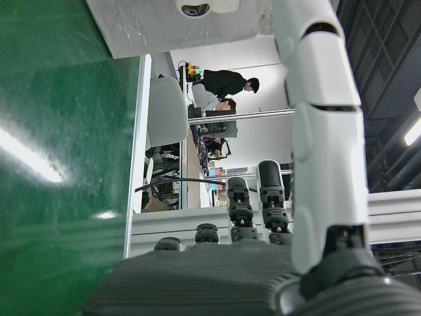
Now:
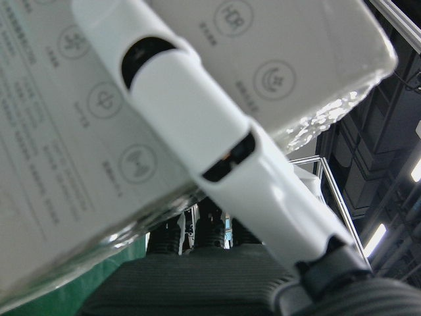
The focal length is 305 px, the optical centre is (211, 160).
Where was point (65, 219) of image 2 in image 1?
out of view
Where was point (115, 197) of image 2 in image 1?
out of view
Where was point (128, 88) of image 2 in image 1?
moved
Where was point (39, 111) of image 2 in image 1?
out of view
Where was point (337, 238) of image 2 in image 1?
moved
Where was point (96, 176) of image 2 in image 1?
out of view
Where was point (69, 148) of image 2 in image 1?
out of view
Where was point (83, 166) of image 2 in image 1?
out of view
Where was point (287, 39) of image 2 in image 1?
out of view
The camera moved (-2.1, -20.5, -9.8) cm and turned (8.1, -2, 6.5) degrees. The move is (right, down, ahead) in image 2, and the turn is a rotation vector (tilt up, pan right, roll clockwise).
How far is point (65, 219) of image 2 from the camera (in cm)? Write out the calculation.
In image 1: out of view, so can't triangulate
Depth ≈ 17.3 cm
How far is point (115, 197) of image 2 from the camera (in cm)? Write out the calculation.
In image 1: out of view, so can't triangulate
Depth ≈ 17.0 cm
